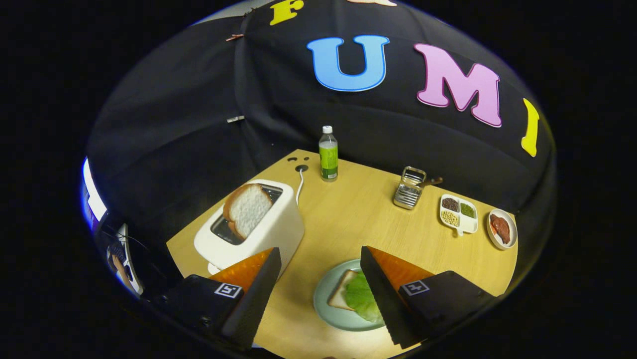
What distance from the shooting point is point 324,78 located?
53.5cm

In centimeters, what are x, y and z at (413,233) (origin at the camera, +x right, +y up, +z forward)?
(25.0, -14.8, 38.4)

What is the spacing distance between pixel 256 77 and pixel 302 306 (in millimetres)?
1120

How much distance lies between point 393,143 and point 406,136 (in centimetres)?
6.4

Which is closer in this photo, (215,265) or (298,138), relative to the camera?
(215,265)

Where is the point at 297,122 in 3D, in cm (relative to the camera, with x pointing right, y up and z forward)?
(-12.8, 36.7, 76.3)

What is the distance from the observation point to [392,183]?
0.576 metres

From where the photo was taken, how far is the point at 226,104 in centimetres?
70.0

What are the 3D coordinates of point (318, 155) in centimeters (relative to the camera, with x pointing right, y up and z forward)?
(-2.4, 16.9, 77.9)

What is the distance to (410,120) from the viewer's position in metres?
0.499

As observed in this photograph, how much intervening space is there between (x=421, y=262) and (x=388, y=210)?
0.210 meters

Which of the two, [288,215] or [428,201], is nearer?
[288,215]

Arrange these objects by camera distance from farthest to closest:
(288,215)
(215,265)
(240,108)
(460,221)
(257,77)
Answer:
(240,108), (257,77), (460,221), (288,215), (215,265)

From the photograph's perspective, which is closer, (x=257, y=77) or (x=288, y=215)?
(x=288, y=215)

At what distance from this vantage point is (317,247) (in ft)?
1.223

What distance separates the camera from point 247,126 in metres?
0.861

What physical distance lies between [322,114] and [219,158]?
63.5 centimetres

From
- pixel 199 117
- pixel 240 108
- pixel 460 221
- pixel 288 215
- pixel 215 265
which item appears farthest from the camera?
pixel 240 108

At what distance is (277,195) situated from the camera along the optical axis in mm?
301

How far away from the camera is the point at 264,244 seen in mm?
223

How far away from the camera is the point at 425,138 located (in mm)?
511

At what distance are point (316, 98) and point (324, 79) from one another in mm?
115

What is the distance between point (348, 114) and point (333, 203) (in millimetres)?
422
